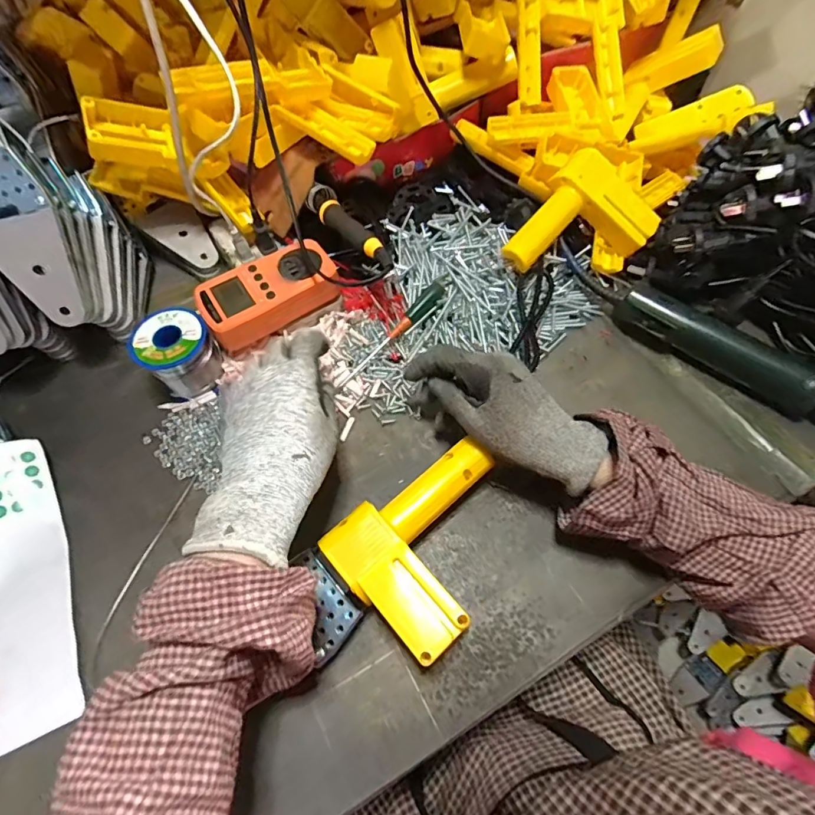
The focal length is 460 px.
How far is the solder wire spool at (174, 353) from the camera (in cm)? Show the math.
Edge pixels: (143, 319), (216, 383)
Physical size ≈ 9.1 cm
Size in the image = √((216 − 143)² + (383 − 319)²) = 97 px
Distance from the camera = focal length × physical size ÷ size in the image = 460 × 9.1 ÷ 97 = 43.2 cm
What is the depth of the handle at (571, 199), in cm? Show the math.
Edge pixels: (610, 161), (516, 270)
Physical size ≈ 14.3 cm
Size in the image = √((610 − 516)² + (270 − 161)²) = 144 px
Distance from the camera = focal length × physical size ÷ size in the image = 460 × 14.3 ÷ 144 = 45.7 cm
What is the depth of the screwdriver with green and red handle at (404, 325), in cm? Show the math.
Edge pixels: (444, 278), (341, 388)
Physical size ≈ 14.9 cm
Size in the image = √((444 − 341)² + (388 − 278)²) = 151 px
Distance from the camera = focal length × physical size ÷ size in the image = 460 × 14.9 ÷ 151 = 45.4 cm
